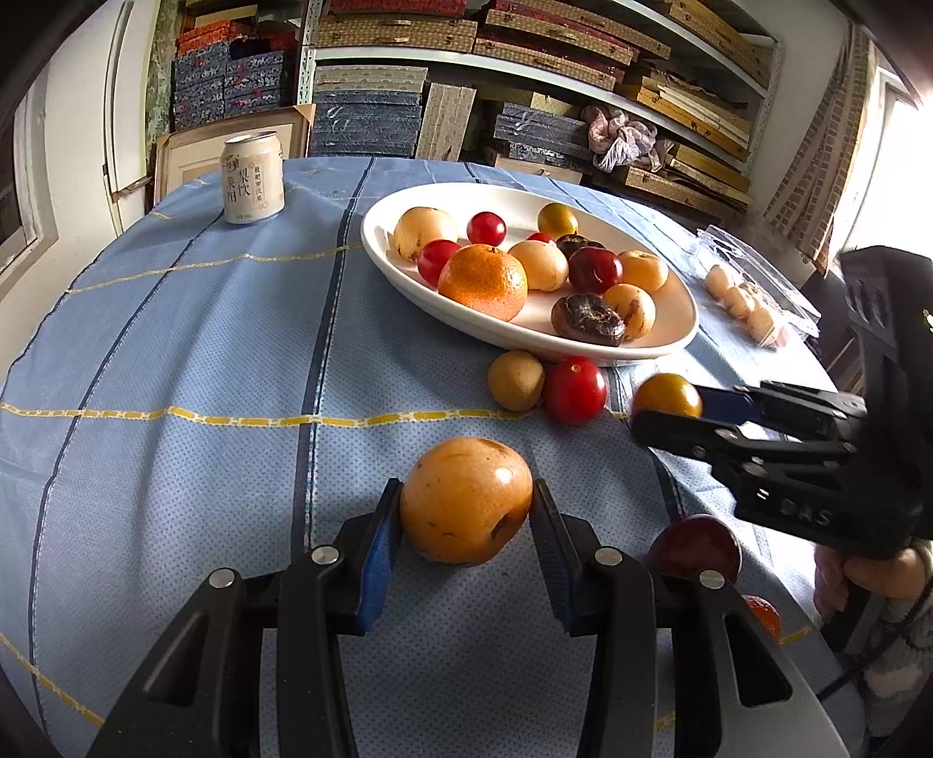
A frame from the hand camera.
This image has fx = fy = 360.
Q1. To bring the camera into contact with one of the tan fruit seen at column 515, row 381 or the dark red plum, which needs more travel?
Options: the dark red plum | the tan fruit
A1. the tan fruit

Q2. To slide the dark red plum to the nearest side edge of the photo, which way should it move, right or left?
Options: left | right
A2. right

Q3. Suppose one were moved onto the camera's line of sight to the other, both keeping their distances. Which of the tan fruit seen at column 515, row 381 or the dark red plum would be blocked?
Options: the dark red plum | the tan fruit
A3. the tan fruit

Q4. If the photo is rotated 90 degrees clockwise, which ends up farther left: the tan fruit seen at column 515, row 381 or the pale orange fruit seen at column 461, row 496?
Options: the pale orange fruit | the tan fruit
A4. the pale orange fruit

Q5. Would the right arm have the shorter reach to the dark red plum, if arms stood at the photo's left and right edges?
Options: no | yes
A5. yes

